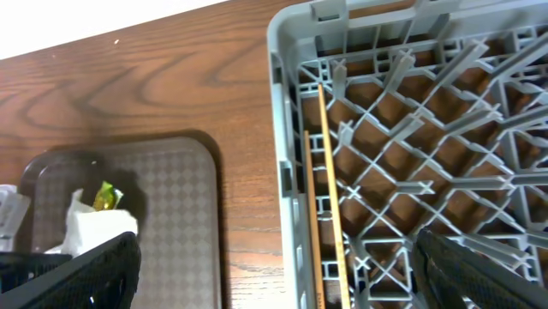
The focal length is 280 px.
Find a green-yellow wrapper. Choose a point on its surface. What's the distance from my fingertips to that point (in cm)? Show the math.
Where the fingertips would meet: at (270, 255), depth ≈ 9.5 cm
Green-yellow wrapper: at (109, 196), depth ≈ 35.5 cm
Ahead = object depth − fingertip depth = 35.5 − 9.5 = 26.0 cm
Right of the fingertips ≈ -20.8 cm
Down from the fingertips ≈ 2.0 cm
Straight-line distance = √(ahead² + right² + down²) = √(26.0² + (-20.8)² + 2.0²) = 33.4 cm
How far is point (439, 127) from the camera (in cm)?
28.6
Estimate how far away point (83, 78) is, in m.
0.410
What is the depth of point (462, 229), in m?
0.274
